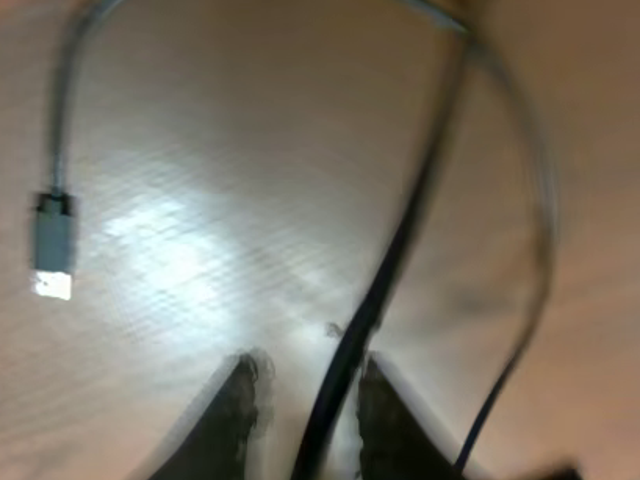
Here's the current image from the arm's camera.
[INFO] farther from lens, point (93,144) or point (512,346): point (512,346)
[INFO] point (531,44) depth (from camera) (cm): 20.2
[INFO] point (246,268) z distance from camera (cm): 22.5
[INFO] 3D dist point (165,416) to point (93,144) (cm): 14.9
